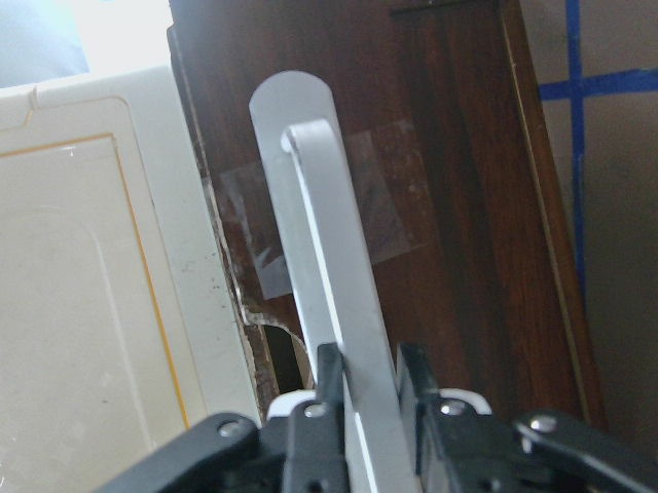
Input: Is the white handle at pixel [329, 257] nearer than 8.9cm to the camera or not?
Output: No
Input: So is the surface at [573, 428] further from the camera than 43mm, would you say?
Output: Yes
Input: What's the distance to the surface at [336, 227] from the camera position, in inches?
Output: Somewhere near 5.5in.
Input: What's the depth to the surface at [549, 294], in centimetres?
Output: Maybe 29.2cm.
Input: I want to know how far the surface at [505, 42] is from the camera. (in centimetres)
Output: The depth is 28.6cm.
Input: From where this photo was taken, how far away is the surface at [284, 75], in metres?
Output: About 0.160m from the camera.
